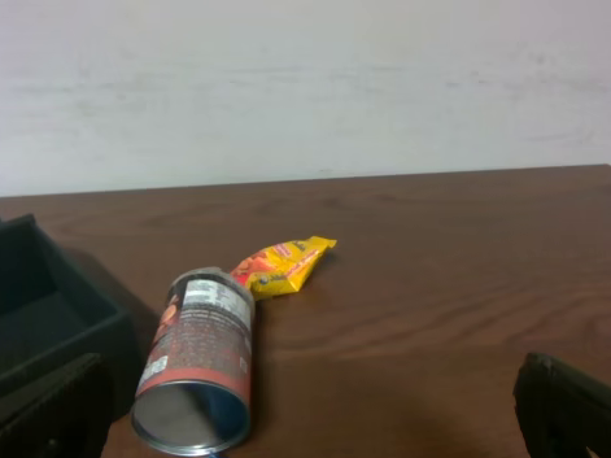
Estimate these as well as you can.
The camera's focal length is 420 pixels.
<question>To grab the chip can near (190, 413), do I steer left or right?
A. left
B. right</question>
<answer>A</answer>
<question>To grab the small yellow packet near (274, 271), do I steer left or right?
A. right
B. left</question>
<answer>B</answer>
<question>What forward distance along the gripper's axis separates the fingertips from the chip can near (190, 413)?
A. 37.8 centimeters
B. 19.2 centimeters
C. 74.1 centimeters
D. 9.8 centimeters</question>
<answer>D</answer>
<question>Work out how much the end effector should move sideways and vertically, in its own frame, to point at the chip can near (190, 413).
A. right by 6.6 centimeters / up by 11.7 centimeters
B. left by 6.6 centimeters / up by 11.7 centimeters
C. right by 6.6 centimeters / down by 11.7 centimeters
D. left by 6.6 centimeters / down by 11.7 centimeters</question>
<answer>D</answer>
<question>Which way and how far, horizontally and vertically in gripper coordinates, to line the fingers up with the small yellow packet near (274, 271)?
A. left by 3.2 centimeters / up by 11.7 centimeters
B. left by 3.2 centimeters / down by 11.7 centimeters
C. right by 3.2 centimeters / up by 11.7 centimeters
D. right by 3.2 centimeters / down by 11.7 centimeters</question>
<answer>B</answer>
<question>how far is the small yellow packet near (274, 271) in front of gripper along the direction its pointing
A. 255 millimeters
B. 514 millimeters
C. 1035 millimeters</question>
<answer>A</answer>
